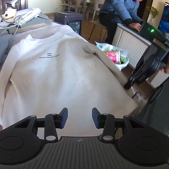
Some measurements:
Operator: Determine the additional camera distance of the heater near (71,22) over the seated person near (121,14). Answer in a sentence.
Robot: The heater near (71,22) sits deeper in the scene than the seated person near (121,14), by 18.4 cm.
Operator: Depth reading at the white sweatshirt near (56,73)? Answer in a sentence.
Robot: Measured from the camera, the white sweatshirt near (56,73) is 26.4 cm away.
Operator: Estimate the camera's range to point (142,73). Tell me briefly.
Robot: Looking through the camera, point (142,73) is about 18.5 cm away.
